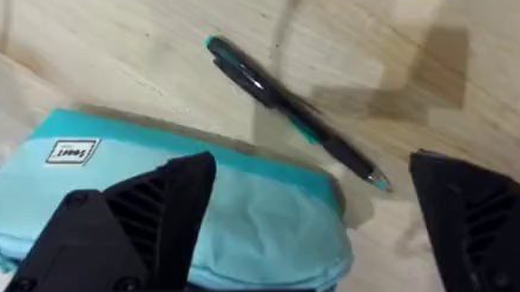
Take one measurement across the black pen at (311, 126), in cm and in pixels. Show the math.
Physical size: about 14.7 cm
Edge pixels: (206, 41), (390, 191)
Apparent size = sqrt((390 - 206)^2 + (191 - 41)^2) = 237 px
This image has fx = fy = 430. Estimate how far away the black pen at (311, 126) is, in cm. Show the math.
Depth = focal length * physical size / apparent size = 430 * 14.7 / 237 = 26.7 cm
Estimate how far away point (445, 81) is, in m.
0.243
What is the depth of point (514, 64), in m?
0.231
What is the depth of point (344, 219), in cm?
29.0
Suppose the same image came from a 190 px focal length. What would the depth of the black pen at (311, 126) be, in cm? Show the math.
Depth = focal length * physical size / apparent size = 190 * 14.7 / 237 = 11.8 cm
